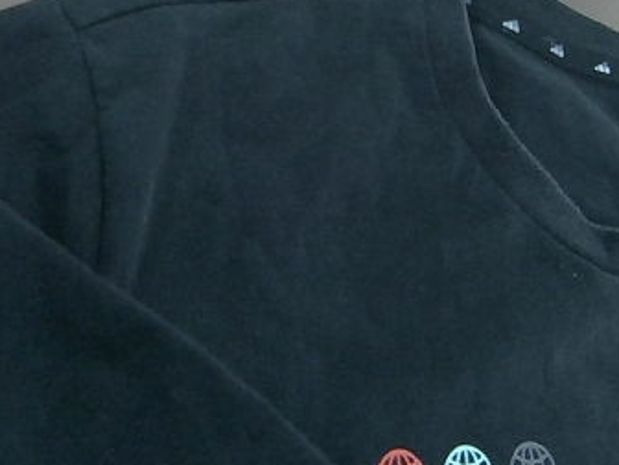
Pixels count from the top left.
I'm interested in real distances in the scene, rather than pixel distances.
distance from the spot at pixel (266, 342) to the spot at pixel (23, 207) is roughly 75 mm
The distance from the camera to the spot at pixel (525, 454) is 270 mm.
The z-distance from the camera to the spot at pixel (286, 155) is 257 mm.
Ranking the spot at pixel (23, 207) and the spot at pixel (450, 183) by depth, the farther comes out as the spot at pixel (450, 183).
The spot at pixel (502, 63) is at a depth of 300 mm.
